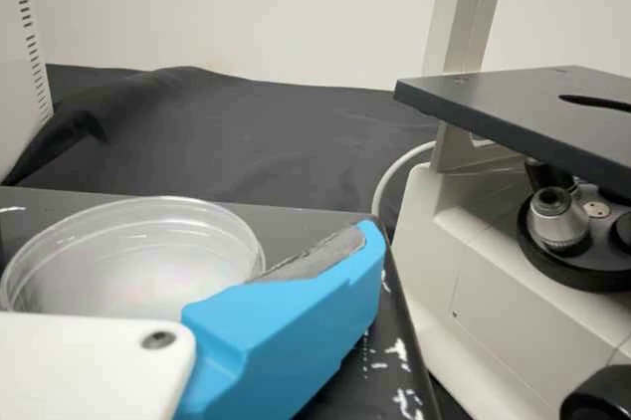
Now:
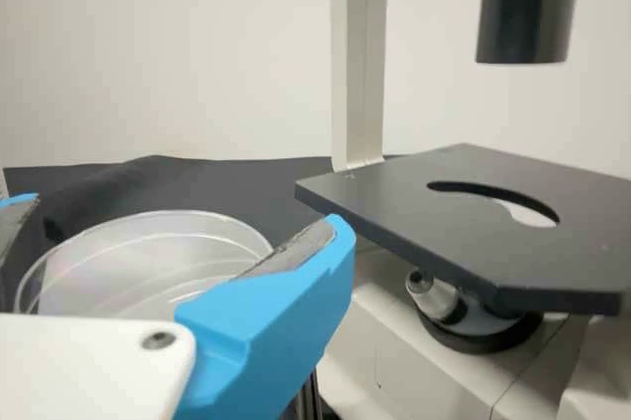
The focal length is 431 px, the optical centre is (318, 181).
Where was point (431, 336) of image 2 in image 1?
[536, 269]
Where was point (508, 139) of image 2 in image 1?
hidden
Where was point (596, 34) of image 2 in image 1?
out of view
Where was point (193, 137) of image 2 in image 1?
[231, 52]
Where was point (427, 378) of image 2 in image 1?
[527, 312]
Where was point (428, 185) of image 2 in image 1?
[560, 97]
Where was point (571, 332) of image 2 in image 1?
out of view
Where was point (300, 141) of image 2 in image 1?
[343, 68]
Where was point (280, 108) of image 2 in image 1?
[326, 29]
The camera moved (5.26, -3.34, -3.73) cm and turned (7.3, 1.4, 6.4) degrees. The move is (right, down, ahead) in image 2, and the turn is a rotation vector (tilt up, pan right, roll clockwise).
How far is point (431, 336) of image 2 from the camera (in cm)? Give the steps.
Match in image 1: (536, 269)
Lens distortion: small
Without the rotation = (536, 269) rotated by (-7.3, -1.4, -6.4) degrees = (541, 301)
Parallax in x = 541 - 431 = 110 px
Pixels from centre = 541 - 318 = 223 px
Depth = (focal length * move right - pixels from centre * move ahead) / parallax = (431 * 5.26 - 223 * (-3.73)) / 110 = (2267.06 - (-831.79)) / 110 = 3098.85 / 110 = 28.2 cm
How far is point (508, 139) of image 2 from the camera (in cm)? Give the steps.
Match in image 1: hidden, so can't triangulate
Estimated depth ~ 92.4 cm
